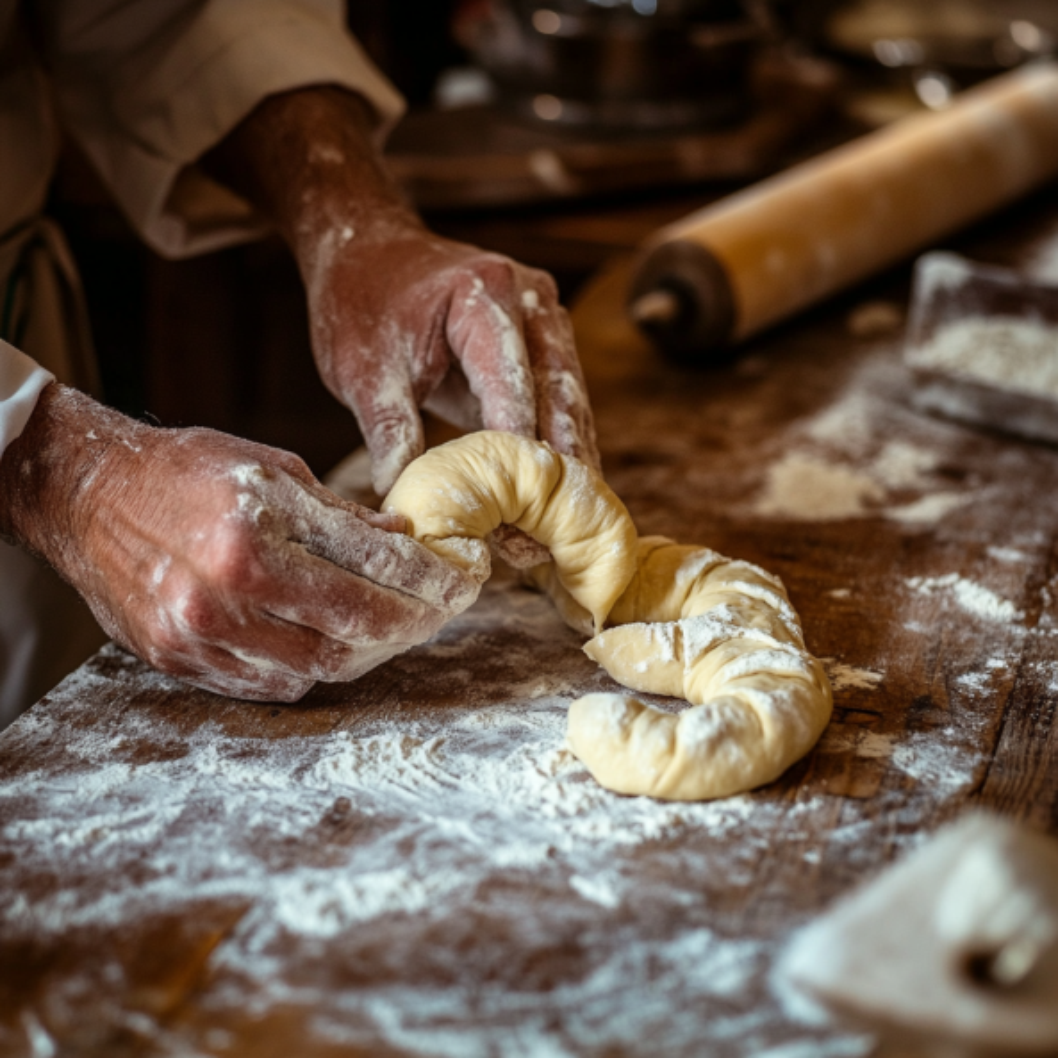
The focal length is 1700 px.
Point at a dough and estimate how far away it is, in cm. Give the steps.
Pixel: (643, 614)
Endpoints: (443, 446), (793, 760)
Apparent size = √((793 - 443)² + (760 - 446)²) = 470 px
True size ≈ 19.0 cm
Distance from the camera = focal length × true size / apparent size = 1700 × 19.0 / 470 = 68.7 cm
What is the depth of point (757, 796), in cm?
64.3
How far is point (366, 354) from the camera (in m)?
0.74
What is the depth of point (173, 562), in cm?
64.4
